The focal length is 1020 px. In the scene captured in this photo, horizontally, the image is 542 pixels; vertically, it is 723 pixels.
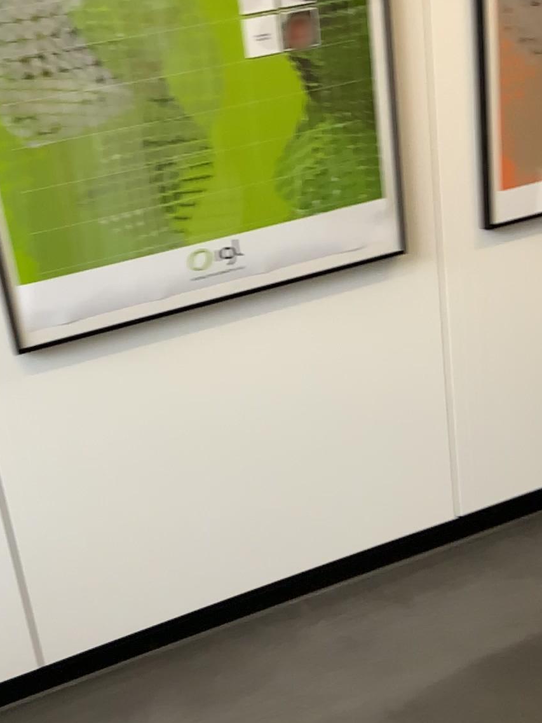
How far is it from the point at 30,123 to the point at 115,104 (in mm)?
173

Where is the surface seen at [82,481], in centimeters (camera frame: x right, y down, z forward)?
(-42, 26, 225)

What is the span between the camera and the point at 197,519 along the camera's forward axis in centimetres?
241

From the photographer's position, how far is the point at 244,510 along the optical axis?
96.6 inches

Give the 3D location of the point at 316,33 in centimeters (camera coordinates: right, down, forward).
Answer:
(9, -68, 210)

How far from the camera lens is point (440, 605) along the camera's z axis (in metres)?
2.51

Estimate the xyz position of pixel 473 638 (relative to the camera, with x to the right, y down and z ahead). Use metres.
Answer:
(0.46, 0.63, 2.39)

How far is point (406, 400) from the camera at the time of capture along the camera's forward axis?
255 centimetres

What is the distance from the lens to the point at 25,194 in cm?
197

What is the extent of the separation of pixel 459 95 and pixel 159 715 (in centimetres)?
155

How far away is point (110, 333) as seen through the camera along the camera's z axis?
7.10 feet

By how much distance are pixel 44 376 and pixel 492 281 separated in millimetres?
1124

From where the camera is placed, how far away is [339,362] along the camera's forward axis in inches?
95.7

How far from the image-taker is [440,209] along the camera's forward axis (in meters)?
2.40

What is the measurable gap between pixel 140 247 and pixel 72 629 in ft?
3.00

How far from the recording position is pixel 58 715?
230cm
